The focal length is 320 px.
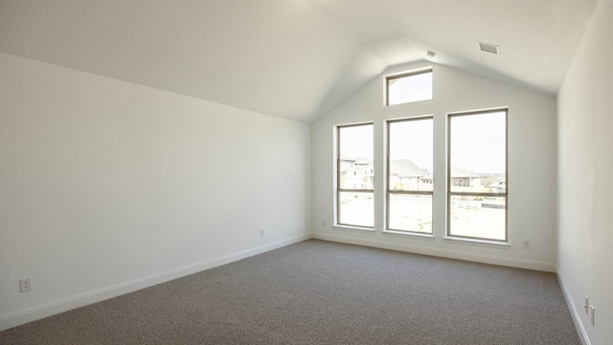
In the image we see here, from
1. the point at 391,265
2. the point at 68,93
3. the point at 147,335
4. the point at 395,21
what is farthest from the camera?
the point at 391,265

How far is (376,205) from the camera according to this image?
5871mm

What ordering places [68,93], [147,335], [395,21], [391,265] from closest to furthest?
[147,335] < [68,93] < [395,21] < [391,265]

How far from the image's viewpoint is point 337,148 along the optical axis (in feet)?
21.2

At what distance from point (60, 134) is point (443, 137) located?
5.08m

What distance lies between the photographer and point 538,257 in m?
4.44

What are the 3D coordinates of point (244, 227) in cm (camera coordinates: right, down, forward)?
(-100, 89, 517)

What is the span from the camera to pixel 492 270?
439 cm

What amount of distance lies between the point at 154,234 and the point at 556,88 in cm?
531

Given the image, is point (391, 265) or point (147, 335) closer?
point (147, 335)

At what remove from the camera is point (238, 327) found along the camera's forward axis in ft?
9.19

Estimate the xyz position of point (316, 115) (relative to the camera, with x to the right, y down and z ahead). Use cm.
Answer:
(20, -114, 636)

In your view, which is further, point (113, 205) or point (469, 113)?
point (469, 113)

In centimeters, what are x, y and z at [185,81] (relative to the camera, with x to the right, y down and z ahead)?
(-153, -114, 402)

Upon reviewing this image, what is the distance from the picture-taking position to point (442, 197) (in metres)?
5.20

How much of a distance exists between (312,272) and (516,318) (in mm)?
2313

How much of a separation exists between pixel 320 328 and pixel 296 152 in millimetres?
3915

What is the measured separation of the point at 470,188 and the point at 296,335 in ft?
12.3

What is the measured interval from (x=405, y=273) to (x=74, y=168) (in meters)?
4.07

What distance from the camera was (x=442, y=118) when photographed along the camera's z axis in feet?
17.0

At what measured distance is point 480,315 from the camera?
119 inches

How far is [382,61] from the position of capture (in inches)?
213

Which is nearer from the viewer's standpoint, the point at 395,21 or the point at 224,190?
the point at 395,21
